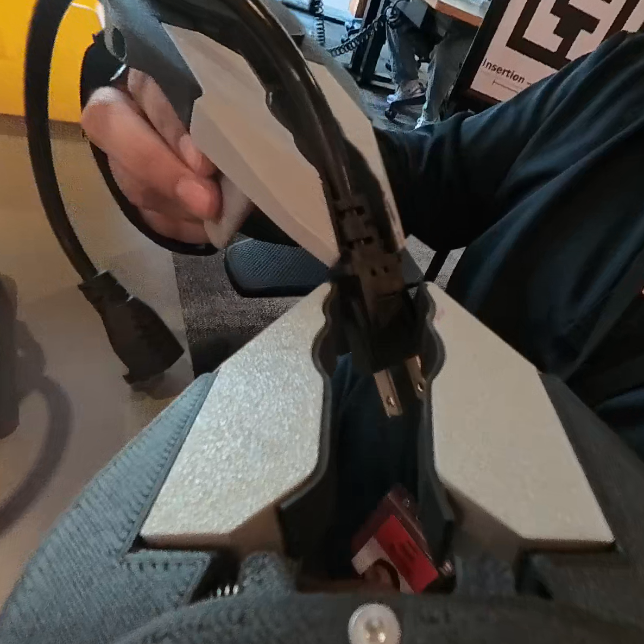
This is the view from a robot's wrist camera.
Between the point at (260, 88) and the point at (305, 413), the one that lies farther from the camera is the point at (260, 88).
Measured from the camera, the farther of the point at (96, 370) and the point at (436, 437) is the point at (96, 370).
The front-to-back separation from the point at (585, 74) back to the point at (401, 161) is 0.082 meters.
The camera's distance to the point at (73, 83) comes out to 0.408 meters.
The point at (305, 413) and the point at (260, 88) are 0.116 meters apart.
